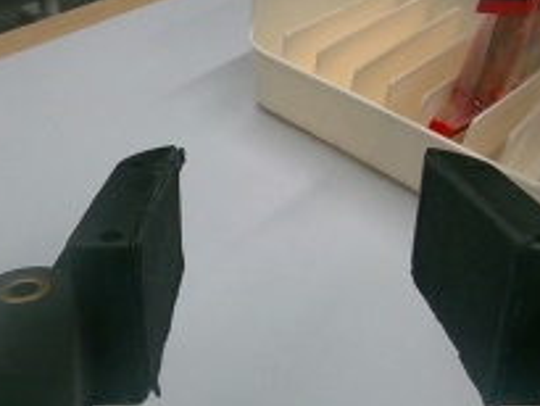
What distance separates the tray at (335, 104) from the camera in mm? 346 millimeters
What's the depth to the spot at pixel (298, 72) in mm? 351 millimeters
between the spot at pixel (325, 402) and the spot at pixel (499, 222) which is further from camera the spot at pixel (325, 402)
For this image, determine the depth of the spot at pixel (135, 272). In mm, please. 79 millimeters
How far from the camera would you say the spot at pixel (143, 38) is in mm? 484 millimeters
